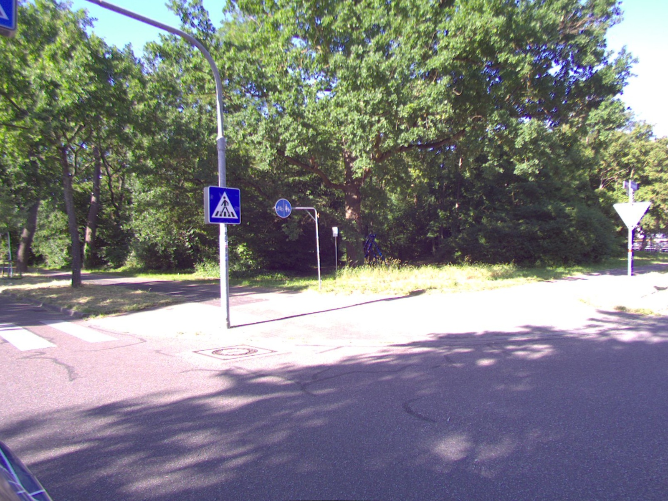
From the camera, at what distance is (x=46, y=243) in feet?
137

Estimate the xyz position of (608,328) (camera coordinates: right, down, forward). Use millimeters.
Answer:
(5551, 1533, 8449)

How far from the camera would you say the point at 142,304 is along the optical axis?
1218 centimetres

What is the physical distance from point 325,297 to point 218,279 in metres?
10.7

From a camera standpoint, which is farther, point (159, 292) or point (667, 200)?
point (667, 200)

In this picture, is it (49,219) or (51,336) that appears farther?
(49,219)

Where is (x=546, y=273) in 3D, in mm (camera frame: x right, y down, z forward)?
(10841, 1121, 21298)

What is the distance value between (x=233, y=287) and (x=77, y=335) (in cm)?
907

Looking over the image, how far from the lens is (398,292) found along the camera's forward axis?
43.9 feet

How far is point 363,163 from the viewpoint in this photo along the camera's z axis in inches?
642

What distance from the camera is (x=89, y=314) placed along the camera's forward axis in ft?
36.2

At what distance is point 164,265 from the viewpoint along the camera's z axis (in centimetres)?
2840

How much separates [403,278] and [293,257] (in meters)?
7.17

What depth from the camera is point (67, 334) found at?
844cm

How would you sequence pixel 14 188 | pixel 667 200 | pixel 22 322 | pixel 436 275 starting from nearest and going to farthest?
pixel 22 322
pixel 436 275
pixel 14 188
pixel 667 200

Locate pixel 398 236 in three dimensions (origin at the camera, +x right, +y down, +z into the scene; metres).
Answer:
(6.63, -1.39, 42.57)

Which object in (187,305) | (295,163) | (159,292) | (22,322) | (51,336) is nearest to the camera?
(51,336)

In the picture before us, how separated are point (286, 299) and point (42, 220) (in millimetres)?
33292

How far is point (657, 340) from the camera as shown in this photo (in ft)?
23.1

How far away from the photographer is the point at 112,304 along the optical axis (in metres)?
12.4

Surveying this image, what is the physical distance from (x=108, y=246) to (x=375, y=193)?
27091 mm

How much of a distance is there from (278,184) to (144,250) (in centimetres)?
1322

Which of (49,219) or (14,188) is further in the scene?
(49,219)
